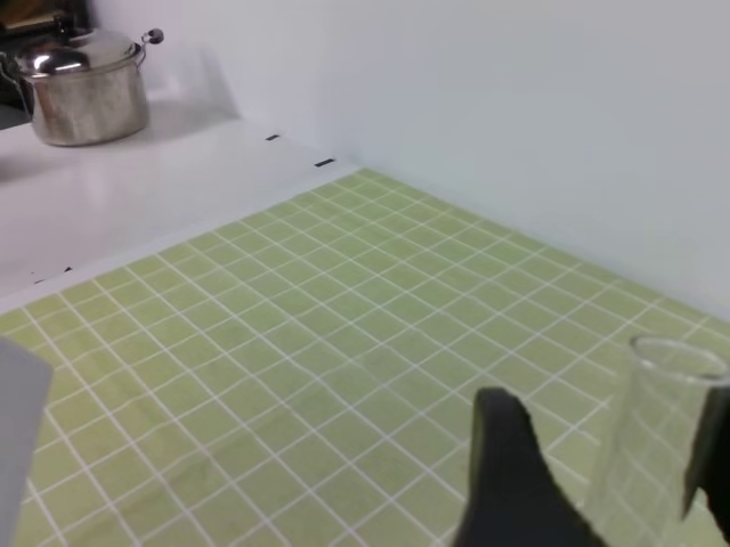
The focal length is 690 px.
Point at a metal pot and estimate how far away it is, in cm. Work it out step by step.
Location: (87, 99)
Edges: (80, 145), (84, 31)
Size in the image = sqrt((84 - 80)**2 + (145 - 31)**2) = 114 px
True size ~ 19.6 cm
Distance from the camera = focal length * true size / size in the image = 690 * 19.6 / 114 = 118.6 cm
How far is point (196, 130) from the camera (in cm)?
119.0
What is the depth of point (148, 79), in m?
1.44
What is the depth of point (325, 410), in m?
0.59
